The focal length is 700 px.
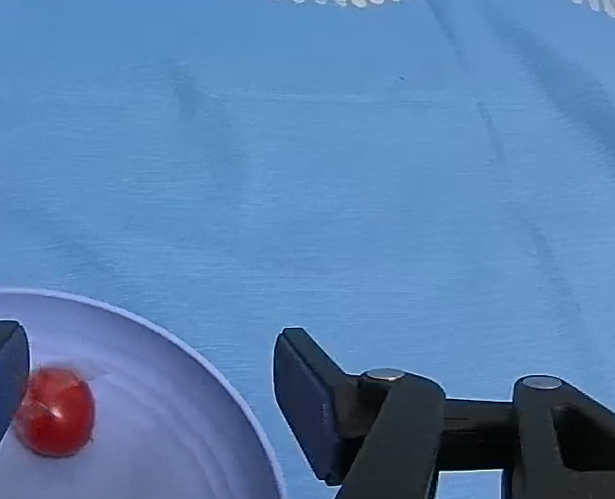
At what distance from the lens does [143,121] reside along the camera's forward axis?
14.55 inches

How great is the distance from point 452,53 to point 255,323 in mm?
250

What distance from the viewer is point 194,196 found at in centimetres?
33.8

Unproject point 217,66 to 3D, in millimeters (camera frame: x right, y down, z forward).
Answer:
(-52, -109, 410)

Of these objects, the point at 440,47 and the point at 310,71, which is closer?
the point at 310,71

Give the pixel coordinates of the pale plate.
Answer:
(226,400)

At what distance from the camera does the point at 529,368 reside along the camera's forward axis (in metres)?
0.30

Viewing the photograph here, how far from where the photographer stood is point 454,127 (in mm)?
398

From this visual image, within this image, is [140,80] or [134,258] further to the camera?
[140,80]

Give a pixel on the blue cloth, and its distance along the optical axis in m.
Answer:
(348, 156), 0.372 m

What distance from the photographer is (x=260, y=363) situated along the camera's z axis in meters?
0.28

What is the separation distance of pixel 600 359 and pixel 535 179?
0.379 feet

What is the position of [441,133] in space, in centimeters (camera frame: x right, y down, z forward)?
(7.7, -6.3, 39.4)

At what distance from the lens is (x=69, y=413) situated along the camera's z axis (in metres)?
0.23

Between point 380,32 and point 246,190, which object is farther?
point 380,32

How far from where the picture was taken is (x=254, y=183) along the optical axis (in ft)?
1.14

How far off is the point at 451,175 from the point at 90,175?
0.19 m

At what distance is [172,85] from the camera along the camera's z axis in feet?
1.29

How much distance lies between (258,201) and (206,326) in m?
0.08
